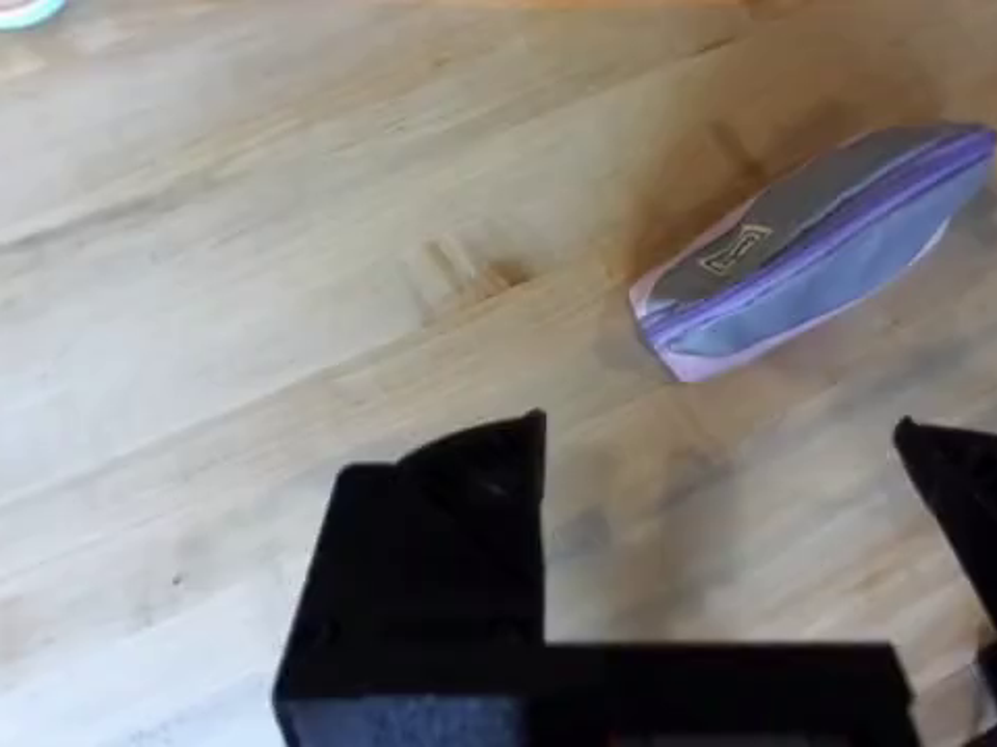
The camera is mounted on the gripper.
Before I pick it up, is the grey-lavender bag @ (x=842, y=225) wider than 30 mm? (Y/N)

Y

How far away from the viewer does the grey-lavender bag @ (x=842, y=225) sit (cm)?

The depth is 38.2 cm.

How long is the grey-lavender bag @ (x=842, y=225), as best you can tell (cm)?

Estimated 20.9 cm.

